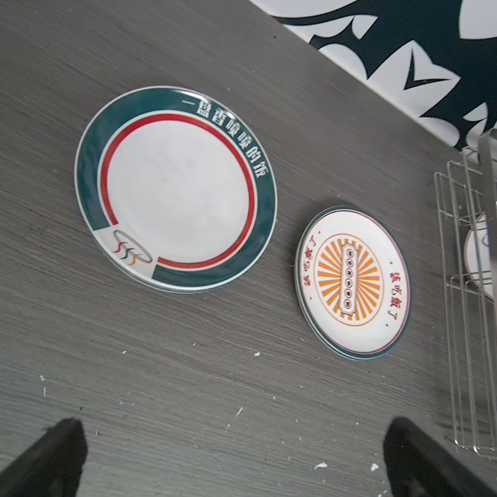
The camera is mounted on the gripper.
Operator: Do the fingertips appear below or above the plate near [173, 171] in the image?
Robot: In the image, the fingertips are below the plate near [173, 171].
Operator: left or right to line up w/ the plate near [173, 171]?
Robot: left
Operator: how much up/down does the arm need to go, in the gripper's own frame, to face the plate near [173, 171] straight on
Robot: Go 0.6 inches up.
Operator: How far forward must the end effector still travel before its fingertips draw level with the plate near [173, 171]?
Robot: 10.8 inches ahead.
